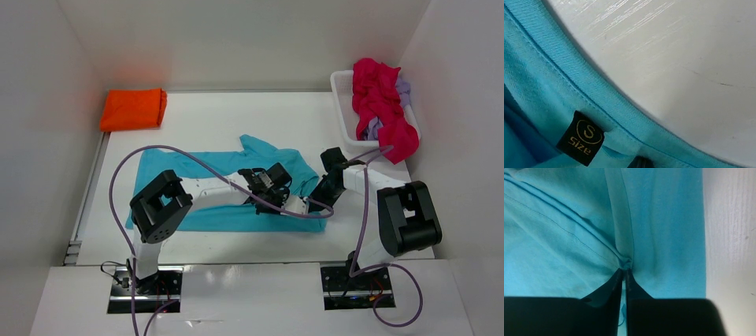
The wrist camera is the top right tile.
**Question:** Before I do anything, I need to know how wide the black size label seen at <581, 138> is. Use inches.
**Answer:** 0.7 in

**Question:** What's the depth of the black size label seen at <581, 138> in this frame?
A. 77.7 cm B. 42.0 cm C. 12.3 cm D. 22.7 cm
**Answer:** C. 12.3 cm

